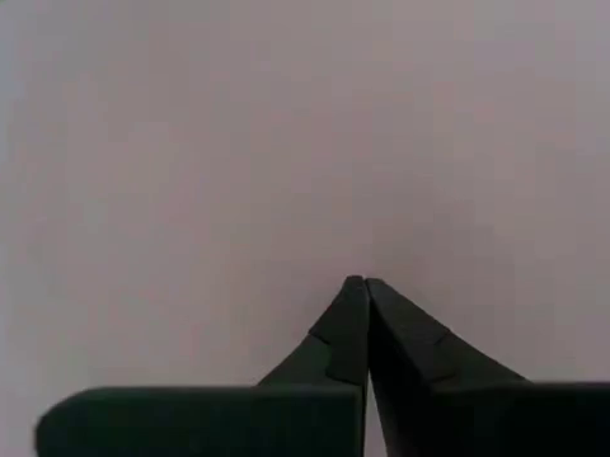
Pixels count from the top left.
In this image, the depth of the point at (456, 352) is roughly 6.7 cm.
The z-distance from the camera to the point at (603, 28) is 9.5 cm.
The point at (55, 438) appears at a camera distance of 3.7 cm.
